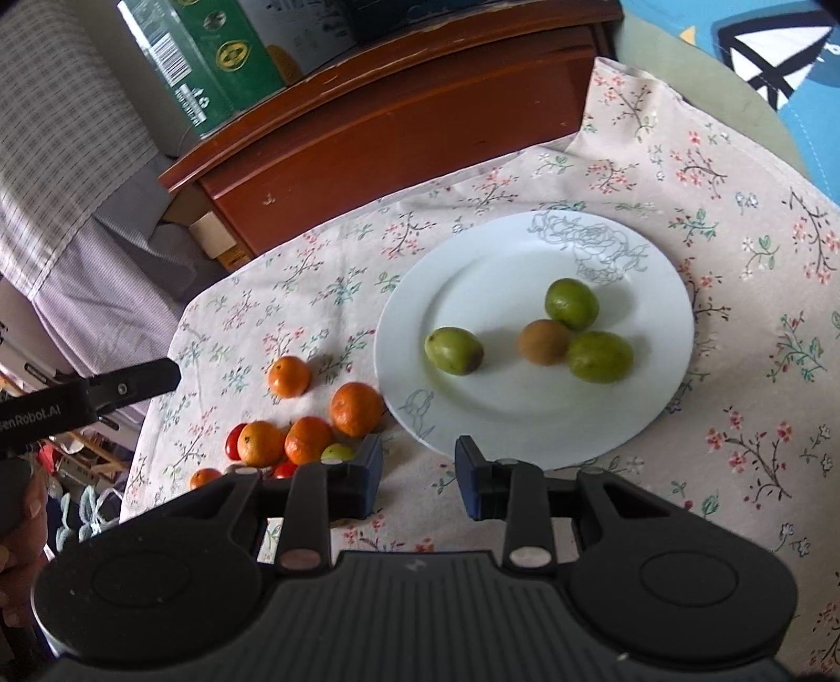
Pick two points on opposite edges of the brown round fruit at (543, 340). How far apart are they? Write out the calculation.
Physical span ≈ 2.5 cm
Edges: (543, 319), (543, 365)
Apparent span = 365 − 319 = 46 px
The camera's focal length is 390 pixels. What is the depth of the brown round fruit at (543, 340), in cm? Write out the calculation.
Distance = focal length × physical span ÷ apparent span = 390 × 2.5 ÷ 46 = 21.2 cm
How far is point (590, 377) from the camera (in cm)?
18.7
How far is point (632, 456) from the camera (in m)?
0.169
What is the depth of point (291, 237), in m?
0.419
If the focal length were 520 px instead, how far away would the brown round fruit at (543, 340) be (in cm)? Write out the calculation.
Distance = focal length × physical span ÷ apparent span = 520 × 2.5 ÷ 46 = 28.3 cm
